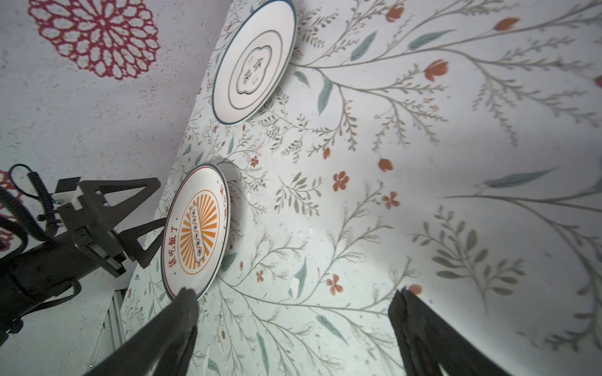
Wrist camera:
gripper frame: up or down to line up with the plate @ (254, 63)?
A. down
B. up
B.
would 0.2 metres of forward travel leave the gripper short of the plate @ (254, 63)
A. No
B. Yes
B.
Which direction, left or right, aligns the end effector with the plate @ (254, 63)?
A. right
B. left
B.
